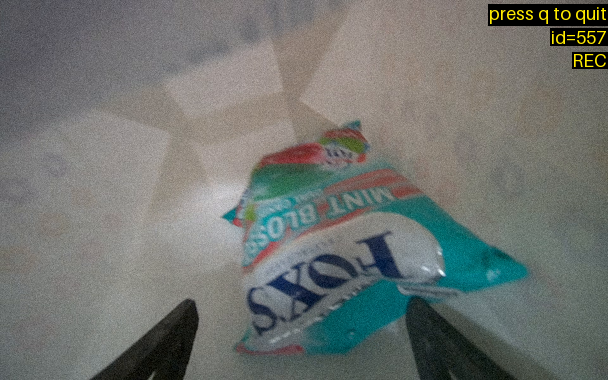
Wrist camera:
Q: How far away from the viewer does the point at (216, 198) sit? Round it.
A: 19 cm from the camera.
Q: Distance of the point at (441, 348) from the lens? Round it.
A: About 7 cm from the camera.
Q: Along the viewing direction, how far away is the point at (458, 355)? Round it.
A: 7 cm or so.
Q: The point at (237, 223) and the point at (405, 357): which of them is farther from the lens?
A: It would be the point at (237, 223).
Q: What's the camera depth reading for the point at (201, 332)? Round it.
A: I'd say 12 cm.
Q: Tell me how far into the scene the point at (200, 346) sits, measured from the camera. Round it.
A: I'd estimate 12 cm.
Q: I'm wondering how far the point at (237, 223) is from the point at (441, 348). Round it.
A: It's about 14 cm.
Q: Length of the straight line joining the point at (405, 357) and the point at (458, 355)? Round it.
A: I'd say 6 cm.
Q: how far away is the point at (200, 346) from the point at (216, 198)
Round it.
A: It comes to 10 cm.
